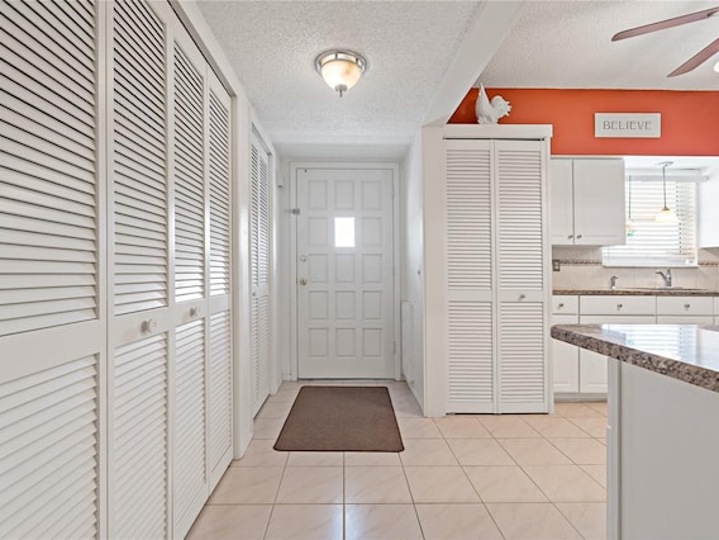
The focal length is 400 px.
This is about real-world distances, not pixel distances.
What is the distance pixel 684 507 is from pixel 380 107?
2.61m

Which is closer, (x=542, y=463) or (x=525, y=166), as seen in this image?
(x=542, y=463)

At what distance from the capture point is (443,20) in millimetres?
1855

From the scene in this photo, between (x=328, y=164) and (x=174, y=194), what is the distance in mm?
2787

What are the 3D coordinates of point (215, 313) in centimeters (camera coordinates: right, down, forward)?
(-71, 22, 197)

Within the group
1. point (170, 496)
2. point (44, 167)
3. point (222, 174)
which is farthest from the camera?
point (222, 174)

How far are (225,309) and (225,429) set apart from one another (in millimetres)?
649

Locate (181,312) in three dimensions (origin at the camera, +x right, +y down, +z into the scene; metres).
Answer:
(-0.69, 0.16, 1.54)

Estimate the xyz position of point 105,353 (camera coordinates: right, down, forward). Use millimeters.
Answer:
(-666, 217, 1037)

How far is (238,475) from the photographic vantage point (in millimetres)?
2121

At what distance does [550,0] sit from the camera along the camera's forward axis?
7.94ft

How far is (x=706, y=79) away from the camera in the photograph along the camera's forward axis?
338 centimetres

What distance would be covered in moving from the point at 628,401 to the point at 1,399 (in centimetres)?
140

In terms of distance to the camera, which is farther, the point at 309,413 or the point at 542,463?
the point at 309,413

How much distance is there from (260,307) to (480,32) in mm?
2326

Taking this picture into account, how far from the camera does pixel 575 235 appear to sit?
135 inches

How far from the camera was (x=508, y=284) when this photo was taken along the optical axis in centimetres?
310

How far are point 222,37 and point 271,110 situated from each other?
3.11 feet

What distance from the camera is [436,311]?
306 cm

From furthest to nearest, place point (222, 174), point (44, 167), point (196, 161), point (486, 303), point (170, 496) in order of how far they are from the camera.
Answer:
1. point (486, 303)
2. point (222, 174)
3. point (196, 161)
4. point (170, 496)
5. point (44, 167)

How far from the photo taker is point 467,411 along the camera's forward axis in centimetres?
309

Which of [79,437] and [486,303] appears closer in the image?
[79,437]

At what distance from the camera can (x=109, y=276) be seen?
1.06 meters
